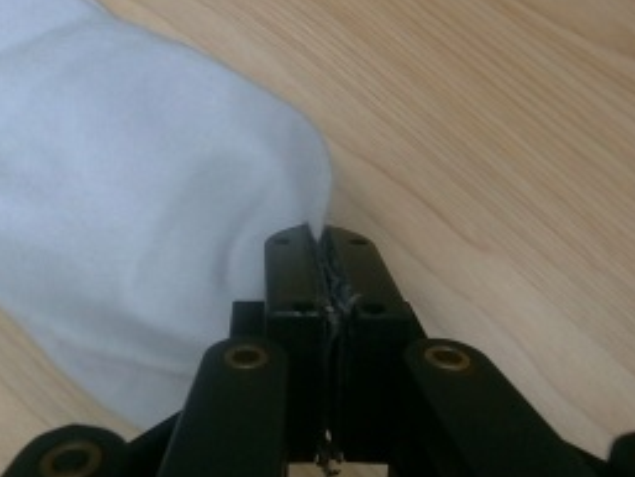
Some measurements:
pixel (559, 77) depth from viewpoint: 0.19 meters
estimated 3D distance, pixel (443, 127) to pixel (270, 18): 0.07 meters
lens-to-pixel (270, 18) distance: 0.17 meters
